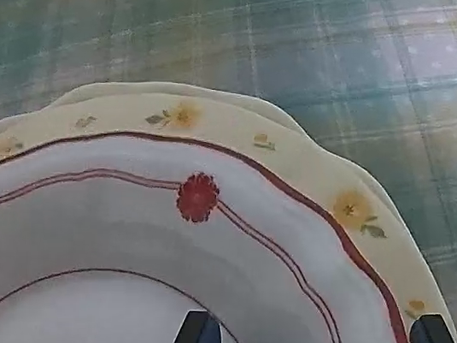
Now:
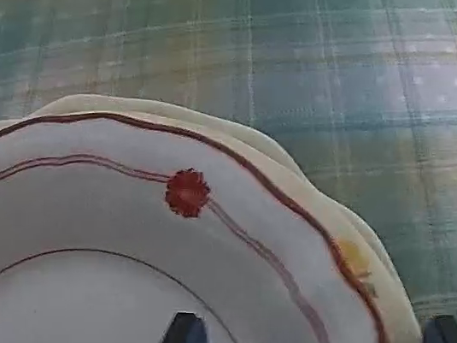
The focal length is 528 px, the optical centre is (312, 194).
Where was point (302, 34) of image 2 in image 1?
[300, 17]
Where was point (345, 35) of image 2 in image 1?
[340, 15]
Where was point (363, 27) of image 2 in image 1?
[356, 6]
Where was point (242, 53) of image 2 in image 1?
[243, 39]
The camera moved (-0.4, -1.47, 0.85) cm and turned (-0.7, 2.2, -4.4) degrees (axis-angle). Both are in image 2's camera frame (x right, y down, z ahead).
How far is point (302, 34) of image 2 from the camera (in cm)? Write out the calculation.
Match in image 1: (300, 17)
Lens distortion: too large to triangulate
Depth by eye ≈ 21.7 cm
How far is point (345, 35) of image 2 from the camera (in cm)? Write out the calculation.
Match in image 1: (340, 15)
Lens distortion: too large to triangulate
Depth by eye ≈ 21.7 cm
